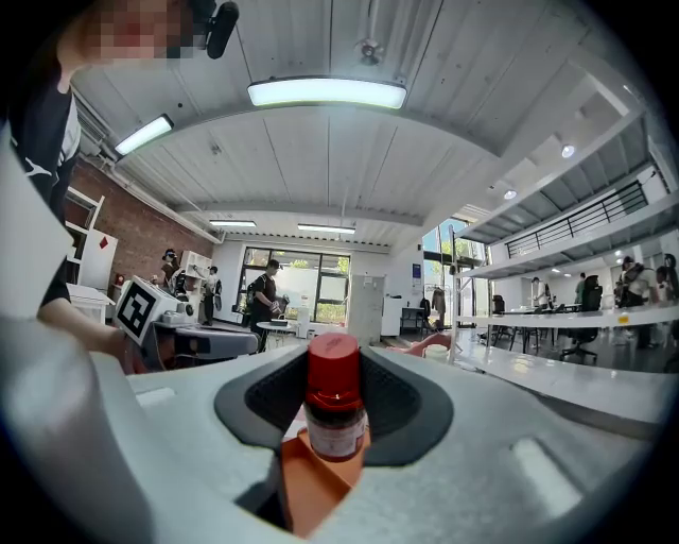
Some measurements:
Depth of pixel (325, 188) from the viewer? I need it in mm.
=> around 2497 mm
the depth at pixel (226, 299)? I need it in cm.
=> around 429.8 cm
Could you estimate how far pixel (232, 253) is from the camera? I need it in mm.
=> around 4564 mm
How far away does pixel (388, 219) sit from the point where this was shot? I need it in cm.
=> around 299.7 cm
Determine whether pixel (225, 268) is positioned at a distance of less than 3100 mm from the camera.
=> no
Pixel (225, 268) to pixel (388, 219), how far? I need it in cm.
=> around 486.4 cm
